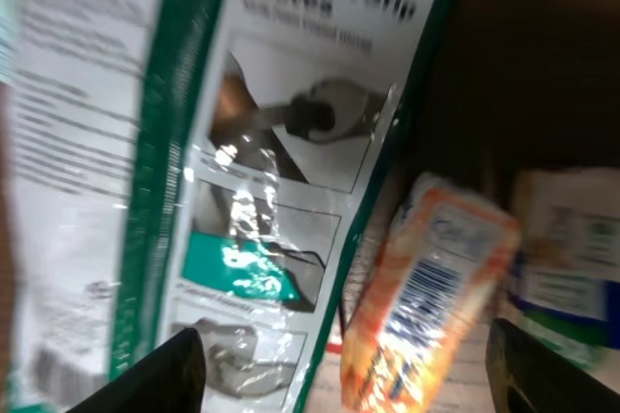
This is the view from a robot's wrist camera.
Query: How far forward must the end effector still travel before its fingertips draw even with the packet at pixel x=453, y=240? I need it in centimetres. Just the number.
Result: 2.7
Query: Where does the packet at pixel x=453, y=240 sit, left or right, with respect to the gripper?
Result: right
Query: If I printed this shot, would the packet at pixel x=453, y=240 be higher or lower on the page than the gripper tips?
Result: higher
